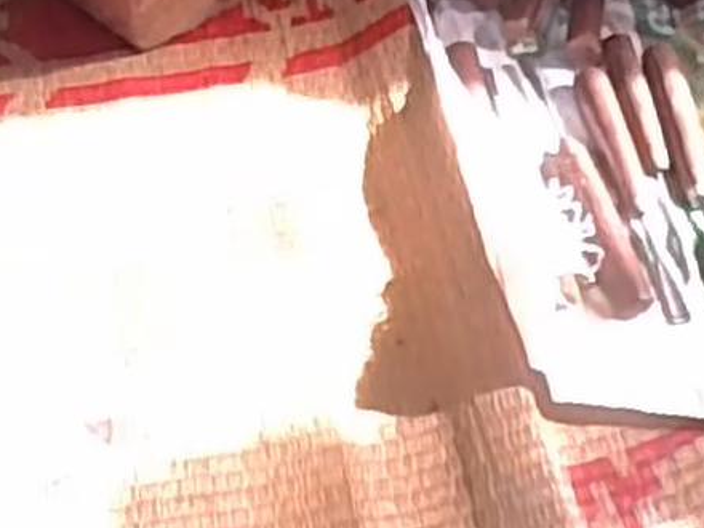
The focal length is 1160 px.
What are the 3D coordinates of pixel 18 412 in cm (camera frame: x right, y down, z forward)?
(-17.7, 7.8, 61.3)

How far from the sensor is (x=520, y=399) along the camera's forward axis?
24.28 inches

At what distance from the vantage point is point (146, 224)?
68.1cm

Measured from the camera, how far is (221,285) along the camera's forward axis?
2.186 ft

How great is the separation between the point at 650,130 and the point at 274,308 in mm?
256

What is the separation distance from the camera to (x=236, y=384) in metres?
0.636

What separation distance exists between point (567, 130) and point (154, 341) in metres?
0.282

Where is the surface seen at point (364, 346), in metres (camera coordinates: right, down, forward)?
(0.006, 0.045, 0.650)

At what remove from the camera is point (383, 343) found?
651 millimetres

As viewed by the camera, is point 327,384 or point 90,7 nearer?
point 327,384

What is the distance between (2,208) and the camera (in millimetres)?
683

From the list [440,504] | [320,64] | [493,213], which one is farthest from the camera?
[320,64]

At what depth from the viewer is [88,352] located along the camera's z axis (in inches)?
25.16

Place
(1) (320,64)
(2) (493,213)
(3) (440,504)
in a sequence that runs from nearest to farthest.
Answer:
(3) (440,504)
(2) (493,213)
(1) (320,64)

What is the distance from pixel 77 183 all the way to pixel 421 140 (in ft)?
0.689

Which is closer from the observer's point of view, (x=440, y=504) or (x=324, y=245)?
(x=440, y=504)

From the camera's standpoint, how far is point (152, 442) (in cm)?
61.5

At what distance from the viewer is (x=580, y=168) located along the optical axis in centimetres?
70.2

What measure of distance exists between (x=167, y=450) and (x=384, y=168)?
212 millimetres

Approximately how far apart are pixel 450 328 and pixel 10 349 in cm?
24.2

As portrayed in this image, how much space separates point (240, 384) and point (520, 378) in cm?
15.0

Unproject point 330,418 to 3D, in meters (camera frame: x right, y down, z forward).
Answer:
(-0.012, 0.081, 0.627)
